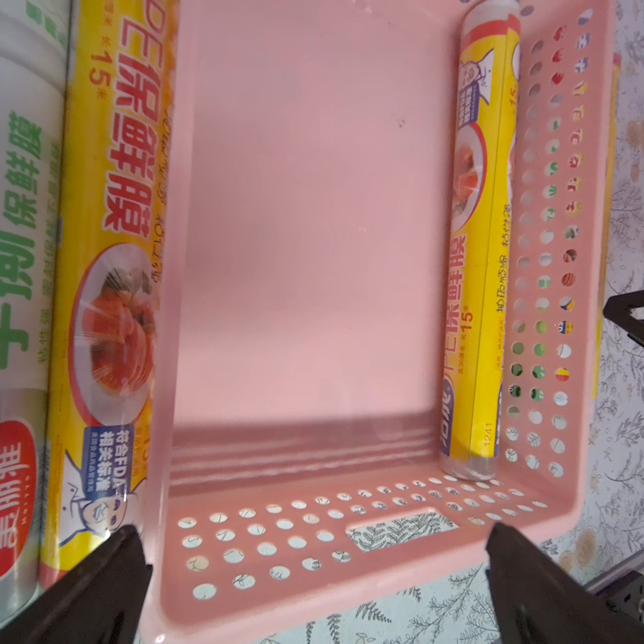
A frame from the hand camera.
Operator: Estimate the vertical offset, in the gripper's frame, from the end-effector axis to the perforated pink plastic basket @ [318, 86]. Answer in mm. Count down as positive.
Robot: -114
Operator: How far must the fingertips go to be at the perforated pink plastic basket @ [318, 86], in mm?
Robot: 228
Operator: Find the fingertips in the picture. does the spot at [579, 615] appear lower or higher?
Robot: lower
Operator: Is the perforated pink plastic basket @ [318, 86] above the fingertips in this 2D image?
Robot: yes
